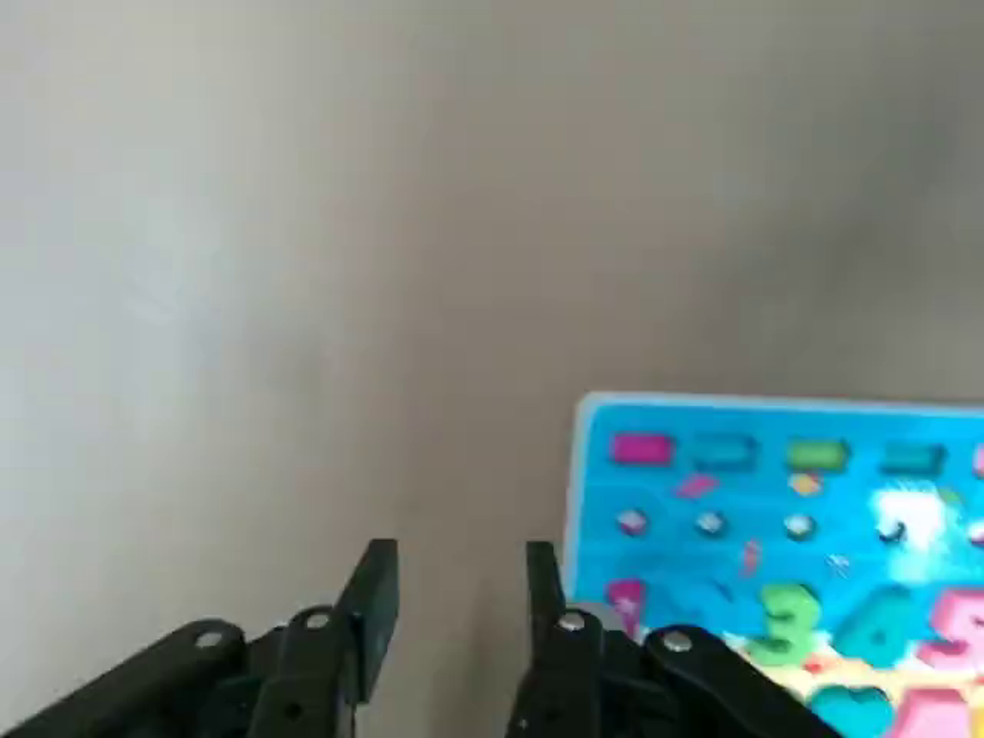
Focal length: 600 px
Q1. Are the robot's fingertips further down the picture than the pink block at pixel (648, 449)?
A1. yes

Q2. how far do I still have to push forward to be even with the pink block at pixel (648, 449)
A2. 87mm

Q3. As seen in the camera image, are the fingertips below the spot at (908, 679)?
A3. no

